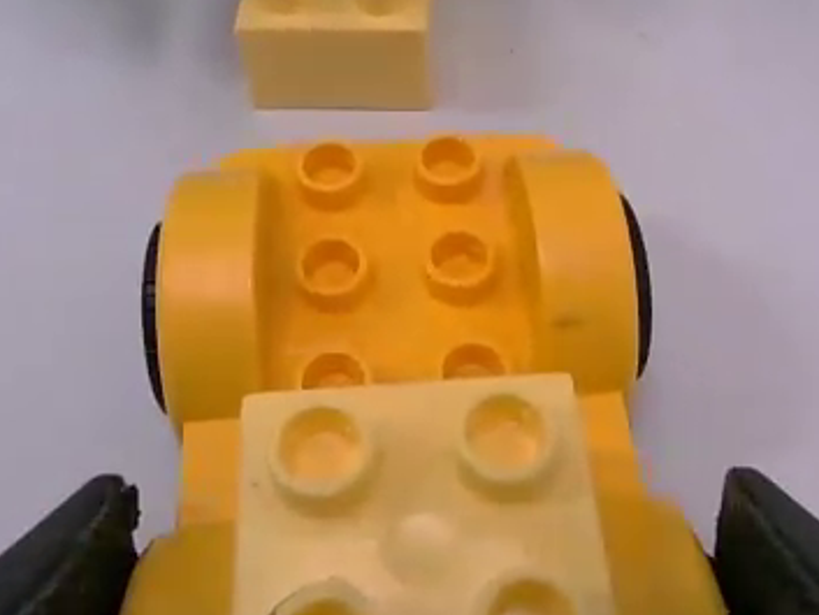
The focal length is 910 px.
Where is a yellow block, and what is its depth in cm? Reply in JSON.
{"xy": [448, 256], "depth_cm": 11.9}
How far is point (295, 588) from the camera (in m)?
0.076
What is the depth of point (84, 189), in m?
0.155
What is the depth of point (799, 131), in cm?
15.7
